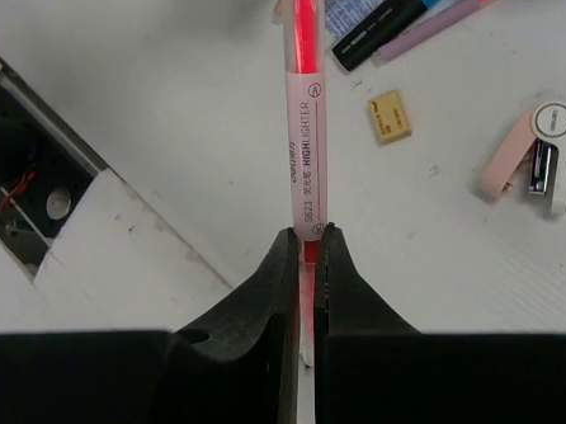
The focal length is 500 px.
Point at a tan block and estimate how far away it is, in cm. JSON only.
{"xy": [390, 116], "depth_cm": 34.9}
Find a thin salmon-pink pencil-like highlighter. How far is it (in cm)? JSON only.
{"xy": [303, 121], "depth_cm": 12.6}
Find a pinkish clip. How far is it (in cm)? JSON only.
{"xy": [534, 152], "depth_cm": 30.5}
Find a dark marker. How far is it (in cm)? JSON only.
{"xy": [396, 9], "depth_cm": 35.9}
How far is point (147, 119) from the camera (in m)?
0.45
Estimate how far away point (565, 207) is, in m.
0.29
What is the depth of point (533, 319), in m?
0.30
